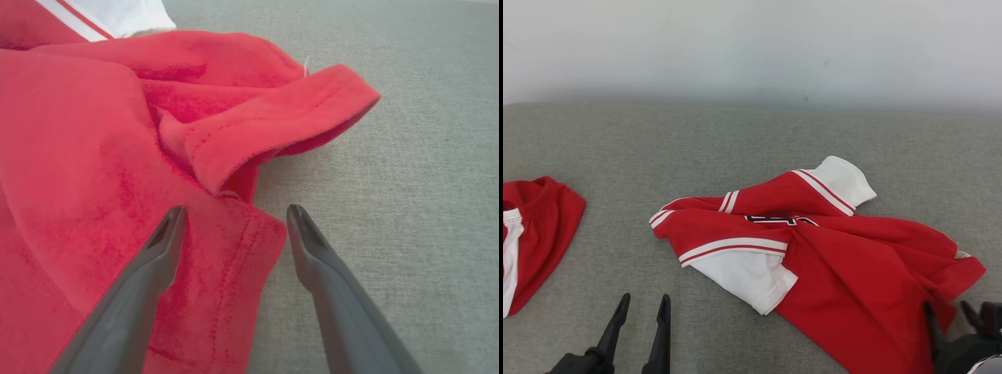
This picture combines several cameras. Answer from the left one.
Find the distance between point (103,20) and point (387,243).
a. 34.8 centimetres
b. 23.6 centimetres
b.

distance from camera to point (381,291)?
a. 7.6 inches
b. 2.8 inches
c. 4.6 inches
c.

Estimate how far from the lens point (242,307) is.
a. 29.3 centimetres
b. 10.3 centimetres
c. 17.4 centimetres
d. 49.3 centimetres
b.

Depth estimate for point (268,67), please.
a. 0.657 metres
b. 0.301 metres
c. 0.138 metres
c.

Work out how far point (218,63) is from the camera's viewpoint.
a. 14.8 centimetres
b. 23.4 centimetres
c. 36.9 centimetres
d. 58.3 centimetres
a.

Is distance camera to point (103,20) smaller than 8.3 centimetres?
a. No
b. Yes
a.

